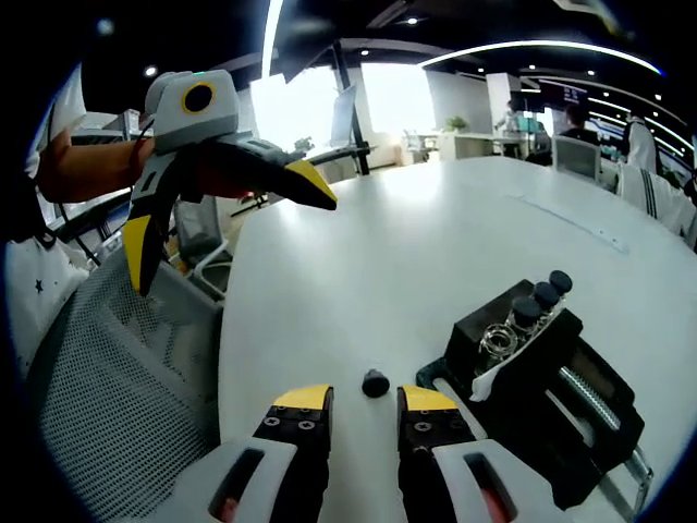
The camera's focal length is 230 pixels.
Input: Can you tell how far pixel (353, 269) is from the camera? Tell me briefly.
Output: Pixel (353, 269) appears at a camera distance of 0.28 m.
Input: Between pixel (195, 246) and pixel (272, 100), which is at greater depth? Tell me briefly.
Output: Of pixel (195, 246) and pixel (272, 100), the one farther from the camera is pixel (272, 100).
Input: Find the depth of pixel (438, 435). Tell me briefly.
Output: From the viewpoint of this photo, pixel (438, 435) is 0.06 m away.
Input: Which is closer: pixel (325, 118), pixel (296, 142)? Tell me briefly.
Output: Of pixel (325, 118) and pixel (296, 142), the shallower in depth is pixel (296, 142).
Input: Estimate how far from the lens pixel (402, 110) is. Tell me briefly.
Output: Along the camera's viewing axis, pixel (402, 110) is 3.89 m out.
